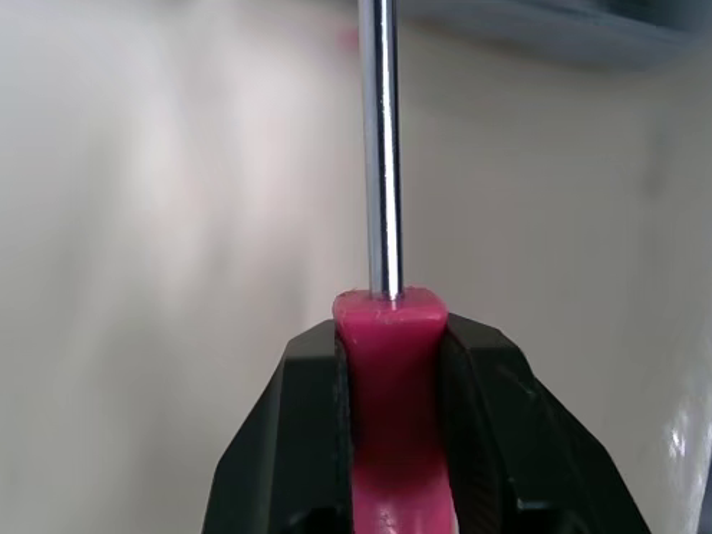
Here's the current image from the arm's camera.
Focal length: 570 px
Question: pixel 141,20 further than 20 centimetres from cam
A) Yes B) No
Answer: B

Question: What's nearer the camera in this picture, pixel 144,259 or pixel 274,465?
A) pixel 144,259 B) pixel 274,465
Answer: B

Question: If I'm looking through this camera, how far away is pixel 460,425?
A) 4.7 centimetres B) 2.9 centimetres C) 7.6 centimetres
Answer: C

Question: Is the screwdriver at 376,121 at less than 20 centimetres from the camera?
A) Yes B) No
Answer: A

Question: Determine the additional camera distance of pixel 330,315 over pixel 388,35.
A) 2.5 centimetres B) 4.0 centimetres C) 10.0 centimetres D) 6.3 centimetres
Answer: D

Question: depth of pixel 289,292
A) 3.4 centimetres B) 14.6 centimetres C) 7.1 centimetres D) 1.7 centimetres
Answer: B

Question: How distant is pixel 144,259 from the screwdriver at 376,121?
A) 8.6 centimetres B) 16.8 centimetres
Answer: A

